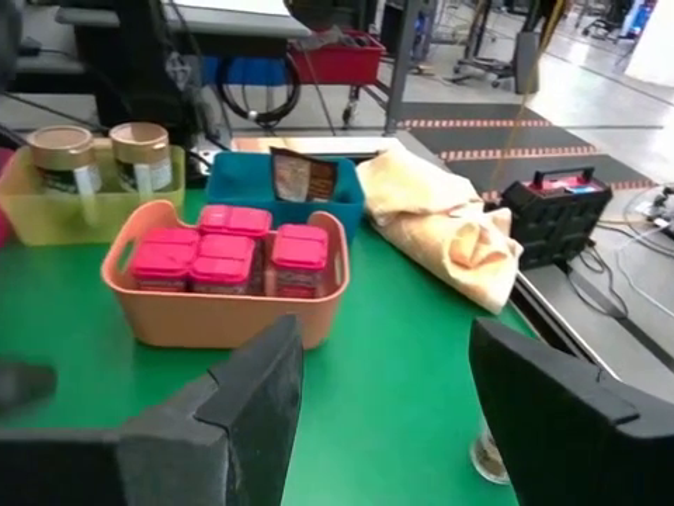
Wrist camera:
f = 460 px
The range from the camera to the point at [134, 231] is 43.6cm.
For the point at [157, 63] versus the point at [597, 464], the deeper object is the point at [157, 63].
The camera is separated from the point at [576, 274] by 211.5cm.
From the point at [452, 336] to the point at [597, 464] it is 42.2cm.
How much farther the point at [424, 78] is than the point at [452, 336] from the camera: 403.6cm.
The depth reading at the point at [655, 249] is 238.5cm.
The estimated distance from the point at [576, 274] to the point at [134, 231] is 214.8cm.
